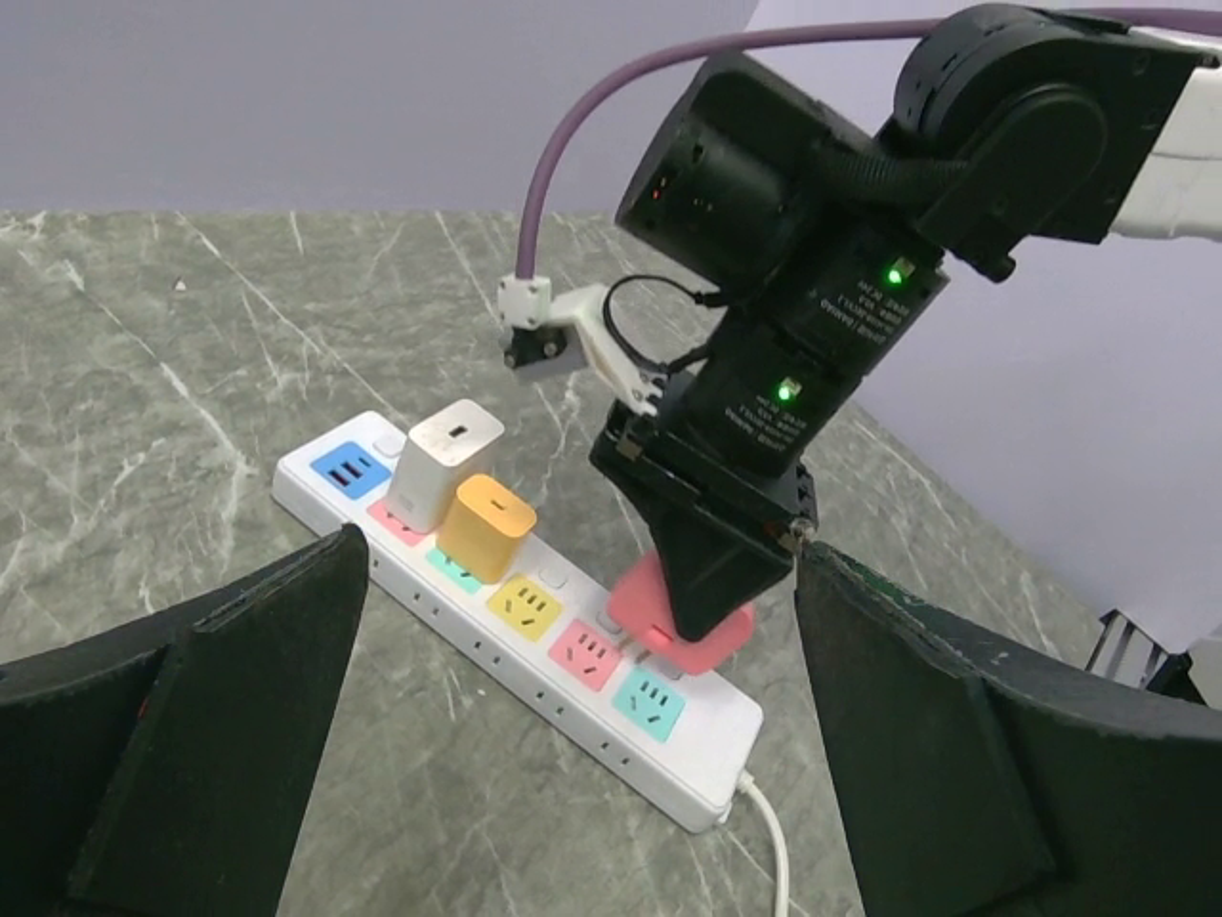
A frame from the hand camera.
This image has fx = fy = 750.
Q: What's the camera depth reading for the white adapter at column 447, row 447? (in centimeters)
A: ~39.9 cm
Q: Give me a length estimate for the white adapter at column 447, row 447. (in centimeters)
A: ~7.8 cm
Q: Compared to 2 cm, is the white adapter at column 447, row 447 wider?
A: yes
